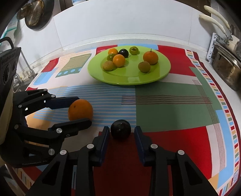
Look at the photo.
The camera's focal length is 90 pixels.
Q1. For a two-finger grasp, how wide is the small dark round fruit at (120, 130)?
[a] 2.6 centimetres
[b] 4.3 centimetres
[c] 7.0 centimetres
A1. a

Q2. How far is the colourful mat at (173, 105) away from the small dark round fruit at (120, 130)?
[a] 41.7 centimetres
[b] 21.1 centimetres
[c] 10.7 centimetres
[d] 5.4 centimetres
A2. c

